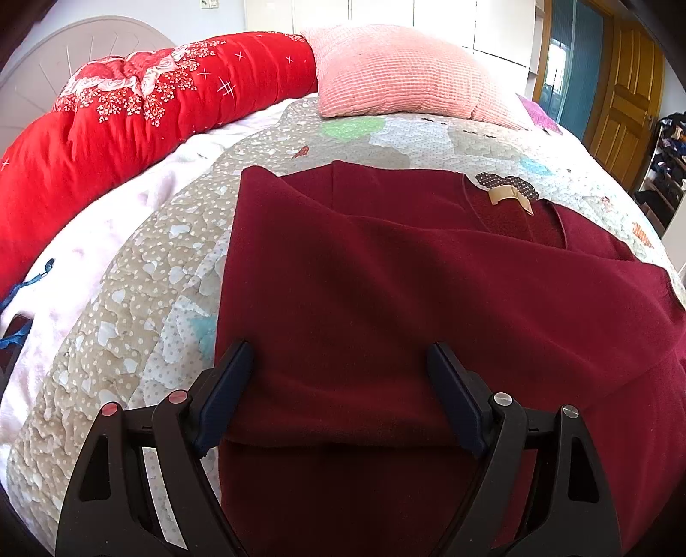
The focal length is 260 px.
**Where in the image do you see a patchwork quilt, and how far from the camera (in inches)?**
142,300, 5.3 inches

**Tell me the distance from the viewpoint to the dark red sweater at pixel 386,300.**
4.7 inches or so.

